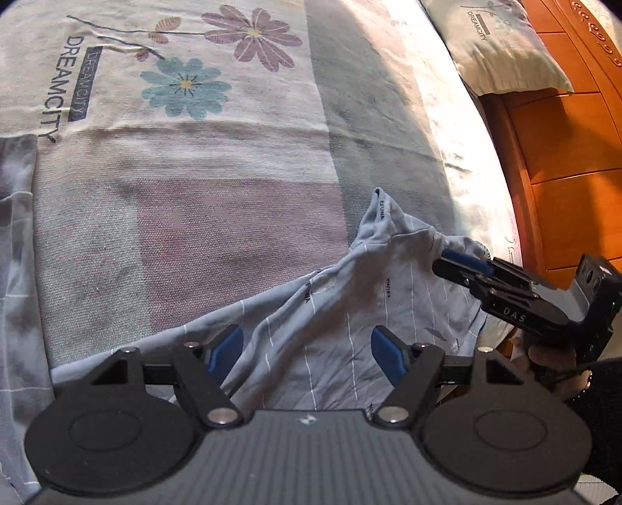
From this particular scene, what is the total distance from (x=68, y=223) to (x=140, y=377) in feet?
0.38

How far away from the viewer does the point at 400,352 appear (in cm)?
10.9

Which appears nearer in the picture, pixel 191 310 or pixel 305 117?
pixel 191 310

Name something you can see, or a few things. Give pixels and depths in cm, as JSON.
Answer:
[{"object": "pale grey pinstriped cotton trousers", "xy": [350, 311], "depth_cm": 24.0}, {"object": "floral patchwork bedspread", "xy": [194, 194], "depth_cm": 17.9}]

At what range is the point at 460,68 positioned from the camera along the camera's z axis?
601 millimetres

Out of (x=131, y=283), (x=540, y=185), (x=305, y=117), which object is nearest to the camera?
(x=131, y=283)

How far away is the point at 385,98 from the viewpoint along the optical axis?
13.14 inches

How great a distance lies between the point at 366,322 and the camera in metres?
0.25

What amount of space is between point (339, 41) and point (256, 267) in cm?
31.2

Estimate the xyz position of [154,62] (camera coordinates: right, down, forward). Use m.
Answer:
(-0.119, -0.154, 0.161)

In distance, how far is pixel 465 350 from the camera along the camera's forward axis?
37.0 cm

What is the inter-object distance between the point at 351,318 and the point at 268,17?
0.33 m

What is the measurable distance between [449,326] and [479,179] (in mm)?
357

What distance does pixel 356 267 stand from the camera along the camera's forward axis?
0.23 meters

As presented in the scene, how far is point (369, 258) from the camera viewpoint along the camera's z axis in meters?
0.24

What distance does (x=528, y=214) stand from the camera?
0.68 m

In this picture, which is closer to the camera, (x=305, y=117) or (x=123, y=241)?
(x=123, y=241)

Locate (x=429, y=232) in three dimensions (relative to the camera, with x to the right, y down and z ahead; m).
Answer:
(0.139, -0.033, 0.312)
